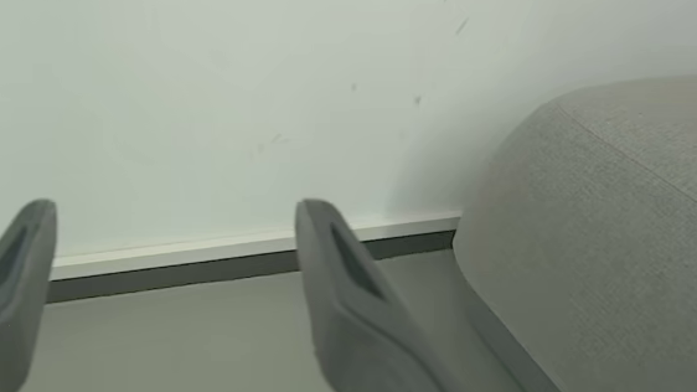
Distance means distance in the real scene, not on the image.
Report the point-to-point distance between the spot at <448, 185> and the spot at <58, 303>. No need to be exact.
As the crow flies, the spot at <448, 185> to the spot at <58, 303> is 557 millimeters.

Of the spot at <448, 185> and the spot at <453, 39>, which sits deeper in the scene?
Of the spot at <448, 185> and the spot at <453, 39>, the camera is farther from the spot at <448, 185>.

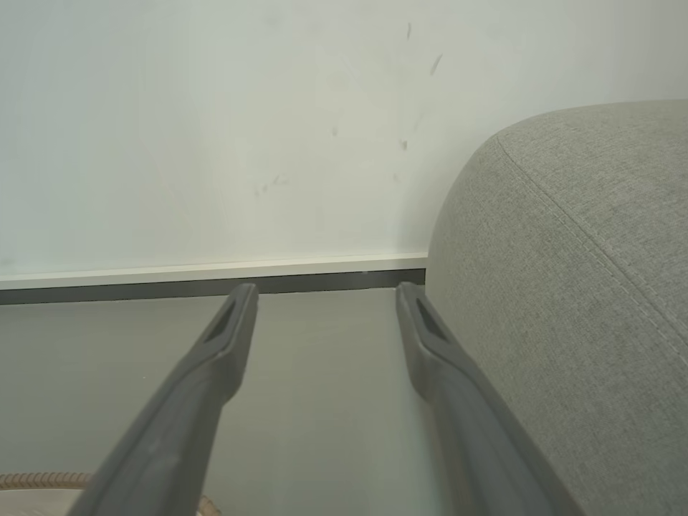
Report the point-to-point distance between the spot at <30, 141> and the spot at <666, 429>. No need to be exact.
As the crow flies, the spot at <30, 141> to the spot at <666, 429> is 696 millimeters.

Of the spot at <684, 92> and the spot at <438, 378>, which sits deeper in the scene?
Of the spot at <684, 92> and the spot at <438, 378>, the camera is farther from the spot at <684, 92>.

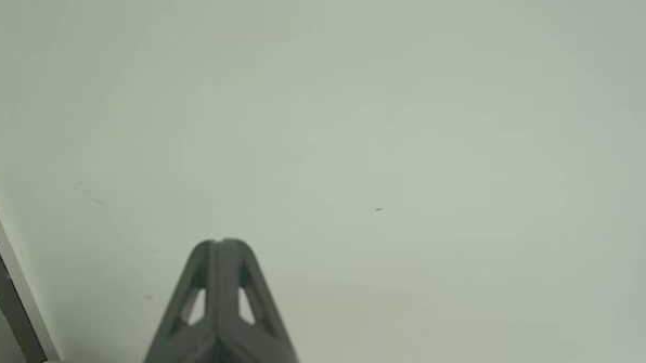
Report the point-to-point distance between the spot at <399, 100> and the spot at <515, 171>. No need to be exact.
As the crow flies, the spot at <399, 100> to the spot at <515, 171> is 180 millimeters.

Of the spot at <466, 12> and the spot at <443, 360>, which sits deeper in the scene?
Of the spot at <466, 12> and the spot at <443, 360>, the camera is farther from the spot at <443, 360>.

